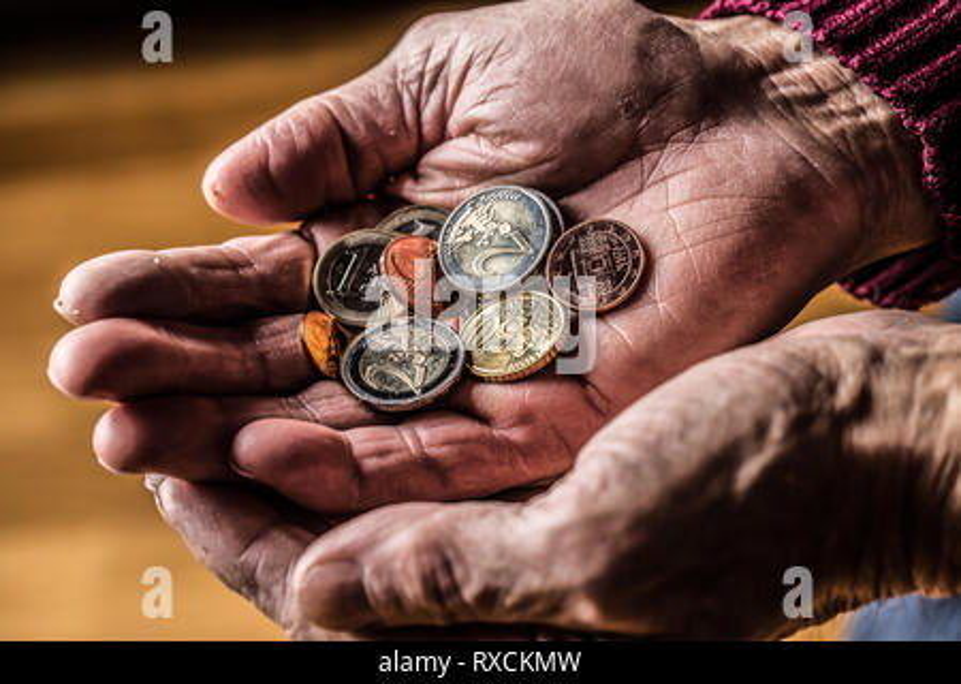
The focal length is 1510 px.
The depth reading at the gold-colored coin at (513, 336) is 31 cm.
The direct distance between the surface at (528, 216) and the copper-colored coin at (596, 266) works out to 2 cm.
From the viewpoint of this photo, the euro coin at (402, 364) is 30 cm away.
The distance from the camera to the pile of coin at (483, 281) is 32 cm.
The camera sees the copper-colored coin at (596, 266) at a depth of 31 cm.
